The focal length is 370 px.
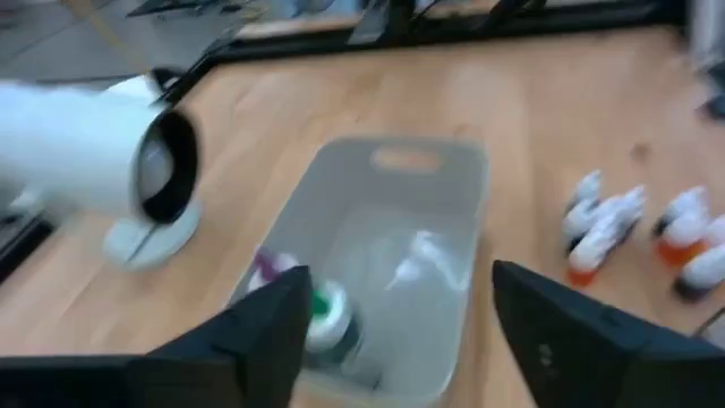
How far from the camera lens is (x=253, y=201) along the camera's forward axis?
41.0cm

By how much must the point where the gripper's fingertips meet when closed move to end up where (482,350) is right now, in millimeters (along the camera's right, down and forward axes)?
(71, 80, 145)

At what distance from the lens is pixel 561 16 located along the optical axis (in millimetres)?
543

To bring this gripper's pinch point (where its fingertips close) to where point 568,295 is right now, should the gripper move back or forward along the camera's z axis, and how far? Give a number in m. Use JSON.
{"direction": "back", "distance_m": 0.029}

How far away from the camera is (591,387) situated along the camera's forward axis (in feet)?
0.219

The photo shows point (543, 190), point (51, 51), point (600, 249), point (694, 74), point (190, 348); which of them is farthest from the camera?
point (51, 51)

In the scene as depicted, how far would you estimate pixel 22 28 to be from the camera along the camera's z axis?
4.709 metres

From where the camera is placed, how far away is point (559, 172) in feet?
1.157

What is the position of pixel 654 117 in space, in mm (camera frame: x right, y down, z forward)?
(303, -95, 381)

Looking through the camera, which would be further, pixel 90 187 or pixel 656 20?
pixel 656 20

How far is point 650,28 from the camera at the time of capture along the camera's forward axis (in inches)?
19.81

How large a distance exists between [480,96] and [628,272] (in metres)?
0.275

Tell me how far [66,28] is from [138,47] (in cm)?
183.0

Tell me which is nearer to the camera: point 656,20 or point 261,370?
point 261,370

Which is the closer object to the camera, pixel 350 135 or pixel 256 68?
pixel 350 135

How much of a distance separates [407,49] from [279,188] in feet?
1.119

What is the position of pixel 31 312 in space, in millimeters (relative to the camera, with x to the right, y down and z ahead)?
(-329, 102, 357)

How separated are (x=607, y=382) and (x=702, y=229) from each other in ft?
0.836

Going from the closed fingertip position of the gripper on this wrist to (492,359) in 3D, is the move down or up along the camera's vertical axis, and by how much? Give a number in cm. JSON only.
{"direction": "down", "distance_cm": 8.4}

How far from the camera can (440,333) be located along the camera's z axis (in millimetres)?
267

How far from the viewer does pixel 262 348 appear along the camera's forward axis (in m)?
0.069

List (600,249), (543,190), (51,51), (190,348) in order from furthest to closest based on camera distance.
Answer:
(51,51), (543,190), (600,249), (190,348)

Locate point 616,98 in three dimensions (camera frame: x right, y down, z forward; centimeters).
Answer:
(28.7, -12.6, 41.5)

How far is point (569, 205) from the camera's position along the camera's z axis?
0.998 ft

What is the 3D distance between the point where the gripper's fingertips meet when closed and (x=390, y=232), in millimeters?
230

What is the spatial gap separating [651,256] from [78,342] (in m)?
0.482

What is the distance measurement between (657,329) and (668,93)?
0.465 metres
